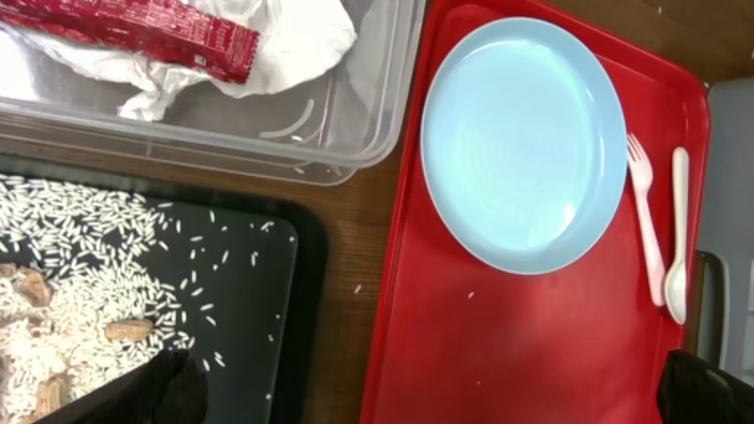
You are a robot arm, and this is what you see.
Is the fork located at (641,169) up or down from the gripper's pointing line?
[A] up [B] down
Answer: B
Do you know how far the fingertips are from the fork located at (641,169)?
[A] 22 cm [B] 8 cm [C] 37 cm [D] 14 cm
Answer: C
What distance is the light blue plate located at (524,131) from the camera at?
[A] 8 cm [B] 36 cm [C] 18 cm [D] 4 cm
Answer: B
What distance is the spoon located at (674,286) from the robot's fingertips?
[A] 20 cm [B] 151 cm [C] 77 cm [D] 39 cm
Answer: D
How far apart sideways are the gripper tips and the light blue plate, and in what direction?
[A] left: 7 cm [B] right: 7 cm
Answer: B
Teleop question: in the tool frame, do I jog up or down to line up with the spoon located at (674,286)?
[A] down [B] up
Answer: A
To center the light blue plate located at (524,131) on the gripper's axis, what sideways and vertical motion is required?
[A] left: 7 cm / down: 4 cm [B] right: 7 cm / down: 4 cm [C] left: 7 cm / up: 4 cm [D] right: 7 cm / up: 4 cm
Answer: B
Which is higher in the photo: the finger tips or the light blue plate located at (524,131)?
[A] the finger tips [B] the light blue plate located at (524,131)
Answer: B
